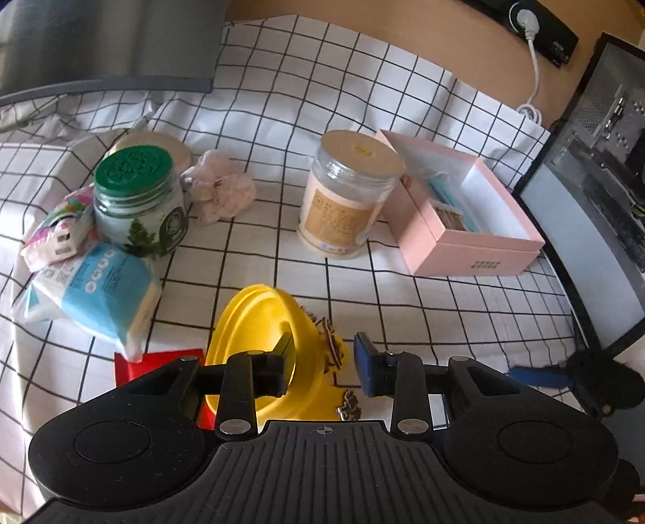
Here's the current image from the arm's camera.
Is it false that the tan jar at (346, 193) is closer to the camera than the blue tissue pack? yes
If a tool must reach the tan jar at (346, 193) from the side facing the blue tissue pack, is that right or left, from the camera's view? left
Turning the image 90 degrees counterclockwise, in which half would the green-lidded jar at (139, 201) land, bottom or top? bottom
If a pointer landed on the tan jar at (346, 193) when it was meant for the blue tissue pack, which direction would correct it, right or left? left
